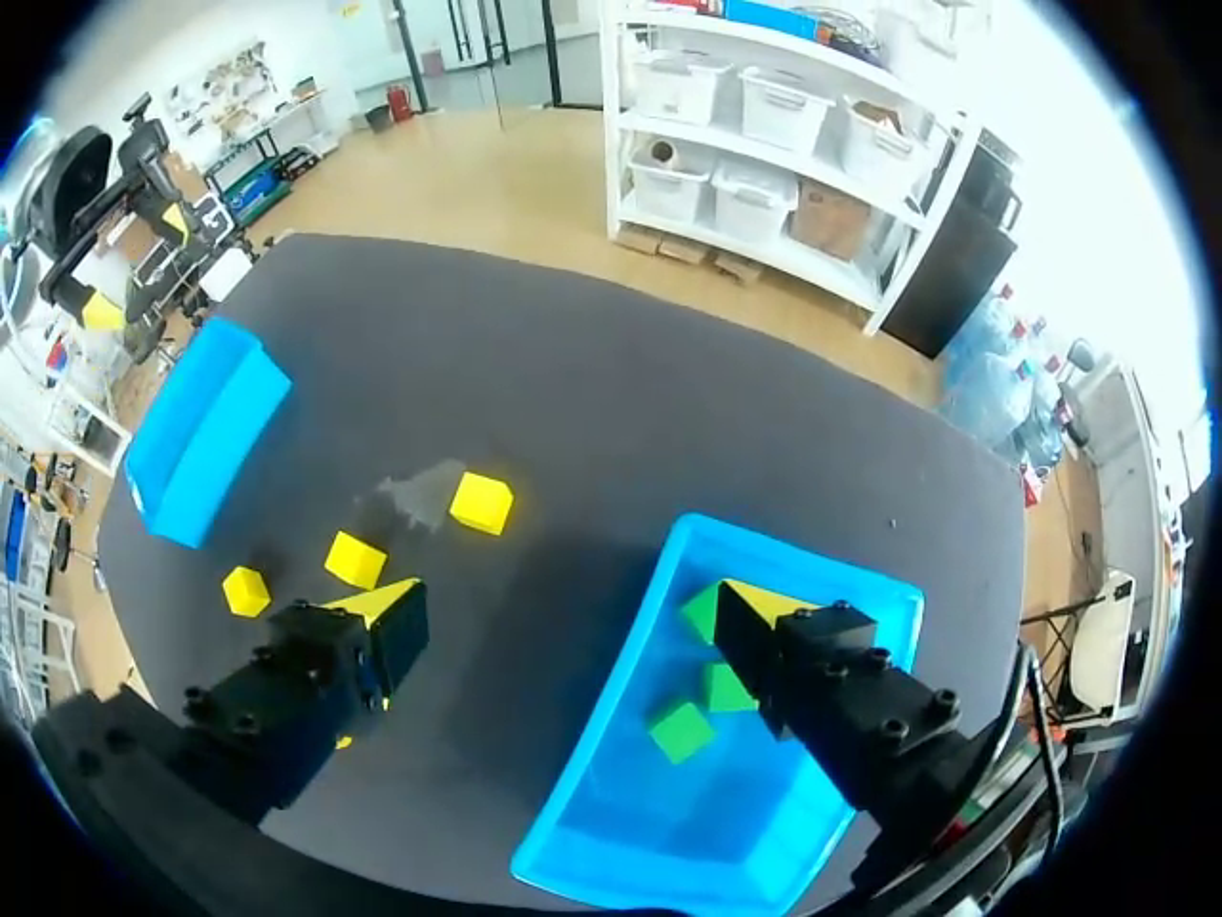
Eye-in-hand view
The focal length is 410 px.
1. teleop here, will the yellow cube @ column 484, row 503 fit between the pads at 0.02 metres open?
No.
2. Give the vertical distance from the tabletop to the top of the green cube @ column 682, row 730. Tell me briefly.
It reaches 0.038 metres.
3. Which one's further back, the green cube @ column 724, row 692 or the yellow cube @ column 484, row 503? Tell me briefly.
The yellow cube is further away.
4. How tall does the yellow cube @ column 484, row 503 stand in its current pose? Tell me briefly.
Its top is 0.029 metres up.
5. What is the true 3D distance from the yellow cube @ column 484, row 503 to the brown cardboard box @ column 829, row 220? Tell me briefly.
Around 1.478 metres, point to point.
